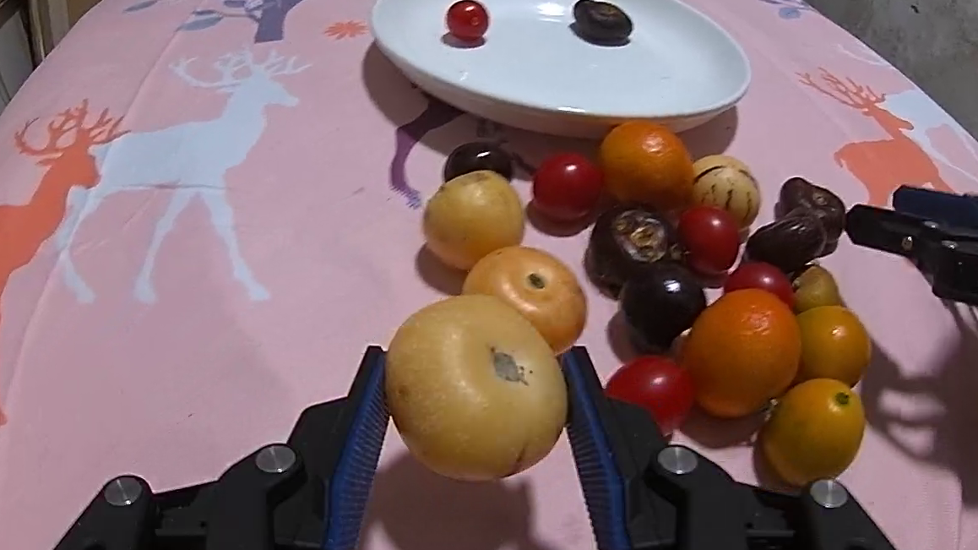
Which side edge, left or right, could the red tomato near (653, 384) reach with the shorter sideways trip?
right
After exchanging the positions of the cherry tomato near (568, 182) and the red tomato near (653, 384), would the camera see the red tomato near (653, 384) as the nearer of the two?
no
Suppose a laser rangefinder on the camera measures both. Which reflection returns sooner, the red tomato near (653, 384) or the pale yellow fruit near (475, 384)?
the pale yellow fruit
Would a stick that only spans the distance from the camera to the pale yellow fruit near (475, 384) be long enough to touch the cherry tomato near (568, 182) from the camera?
no
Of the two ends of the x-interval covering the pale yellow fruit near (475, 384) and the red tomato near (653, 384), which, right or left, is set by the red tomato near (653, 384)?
right
